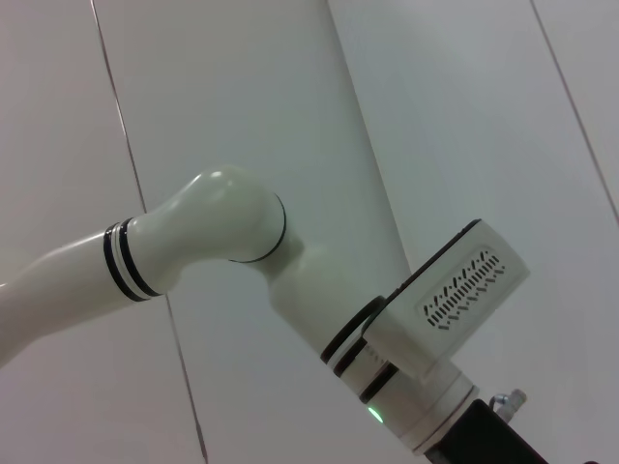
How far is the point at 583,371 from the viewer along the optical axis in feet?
2.462

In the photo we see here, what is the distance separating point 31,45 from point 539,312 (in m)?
0.771

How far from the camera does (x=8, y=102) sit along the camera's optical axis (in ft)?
2.519

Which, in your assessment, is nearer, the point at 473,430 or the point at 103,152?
the point at 473,430

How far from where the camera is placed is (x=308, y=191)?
2.921 feet

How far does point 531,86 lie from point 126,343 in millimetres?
625

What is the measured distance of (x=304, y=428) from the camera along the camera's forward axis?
0.805 metres

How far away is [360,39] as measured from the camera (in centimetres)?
92.6

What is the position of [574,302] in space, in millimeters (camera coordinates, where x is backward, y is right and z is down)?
(-756, 330, 88)

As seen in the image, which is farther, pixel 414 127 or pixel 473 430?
pixel 414 127

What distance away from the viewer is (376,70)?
0.915 m

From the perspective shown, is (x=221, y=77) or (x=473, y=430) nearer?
(x=473, y=430)

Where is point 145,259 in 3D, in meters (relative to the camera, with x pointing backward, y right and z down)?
(-0.401, -0.116, 0.018)

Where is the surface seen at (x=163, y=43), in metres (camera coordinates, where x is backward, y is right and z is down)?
(-0.864, -0.222, -0.278)

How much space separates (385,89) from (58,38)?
0.473 m

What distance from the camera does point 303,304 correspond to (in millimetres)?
416

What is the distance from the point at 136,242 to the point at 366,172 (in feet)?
1.891

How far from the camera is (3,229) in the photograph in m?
0.727

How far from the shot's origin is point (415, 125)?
2.907 ft

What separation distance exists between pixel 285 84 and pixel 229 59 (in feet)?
0.302

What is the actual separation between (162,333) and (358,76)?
494mm
